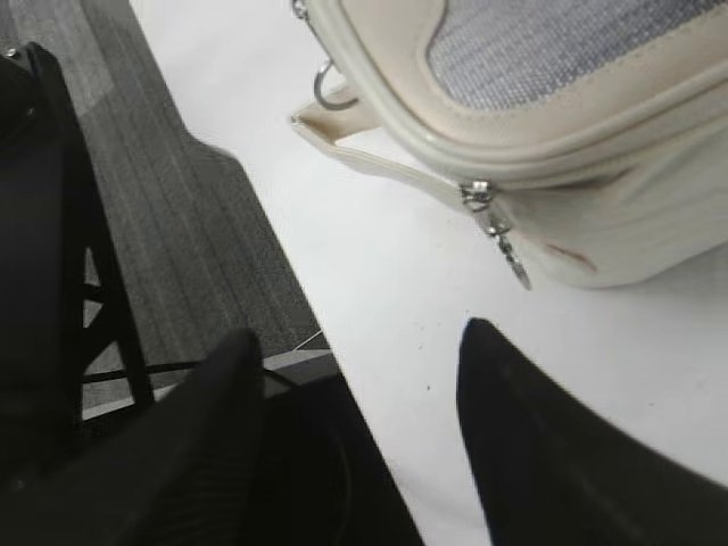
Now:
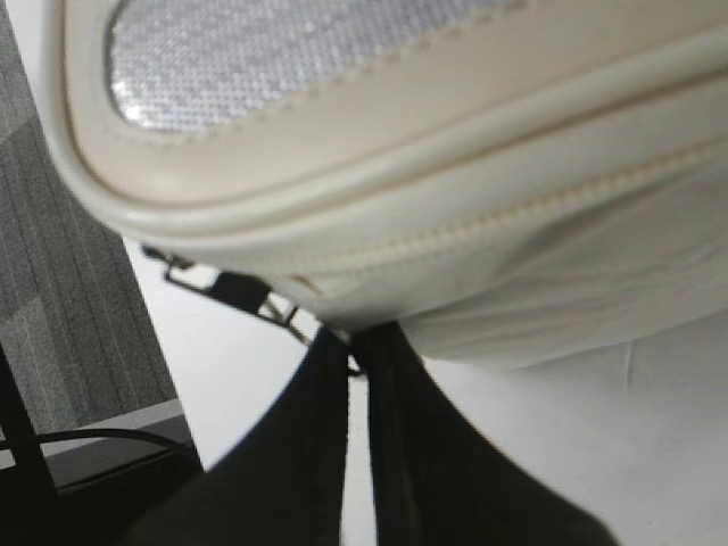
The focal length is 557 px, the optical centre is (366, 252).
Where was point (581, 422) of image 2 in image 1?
[628, 294]
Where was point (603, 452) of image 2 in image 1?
[645, 312]
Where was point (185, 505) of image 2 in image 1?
on the gripper
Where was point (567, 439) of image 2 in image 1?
[617, 307]
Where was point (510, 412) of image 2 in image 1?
[574, 292]
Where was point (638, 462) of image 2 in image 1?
[671, 316]
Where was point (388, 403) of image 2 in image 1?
on the gripper
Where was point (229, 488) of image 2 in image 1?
on the gripper
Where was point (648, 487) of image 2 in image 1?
[679, 333]
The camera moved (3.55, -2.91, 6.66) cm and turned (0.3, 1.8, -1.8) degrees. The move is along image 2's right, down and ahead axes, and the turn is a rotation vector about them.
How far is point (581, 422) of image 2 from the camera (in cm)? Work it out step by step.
In image 1: (628, 294)
Lens distortion: small
Corrected for the turn = (628, 294) rotated by (-0.3, -1.8, 1.8) degrees = (606, 304)
Disparity in y = 304 − 422 = -118 px
Pixels from centre = 304 − 252 = 52 px
Depth = (focal length × move down − pixels from centre × move ahead) ÷ disparity = (557 × (-2.91) − 52 × 6.66) ÷ (-118) = (-1620.87 − 346.32) ÷ (-118) = -1967.19 ÷ (-118) = 16.7 cm
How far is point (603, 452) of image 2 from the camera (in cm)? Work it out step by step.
In image 1: (645, 312)
Lens distortion: small
Corrected for the turn = (645, 312) rotated by (-0.3, -1.8, 1.8) degrees = (622, 322)
Disparity in y = 322 − 452 = -130 px
Pixels from centre = 322 − 252 = 70 px
Depth = (focal length × move down − pixels from centre × move ahead) ÷ disparity = (557 × (-2.91) − 70 × 6.66) ÷ (-130) = (-1620.87 − 466.2) ÷ (-130) = -2087.07 ÷ (-130) = 16.1 cm
